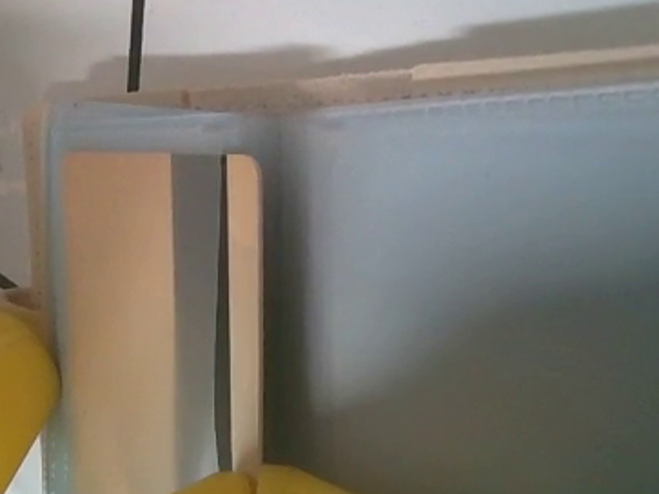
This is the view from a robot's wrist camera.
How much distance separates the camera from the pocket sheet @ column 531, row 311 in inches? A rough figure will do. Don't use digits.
three inches
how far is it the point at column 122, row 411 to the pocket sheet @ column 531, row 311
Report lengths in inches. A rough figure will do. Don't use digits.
three inches
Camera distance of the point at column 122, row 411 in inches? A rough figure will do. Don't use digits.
five inches
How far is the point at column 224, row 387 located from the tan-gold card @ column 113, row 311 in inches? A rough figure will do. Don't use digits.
one inch
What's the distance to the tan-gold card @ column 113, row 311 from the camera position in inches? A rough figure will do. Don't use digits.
five inches
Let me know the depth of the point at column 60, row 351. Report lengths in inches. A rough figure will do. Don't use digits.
five inches
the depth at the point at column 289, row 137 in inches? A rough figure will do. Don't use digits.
four inches
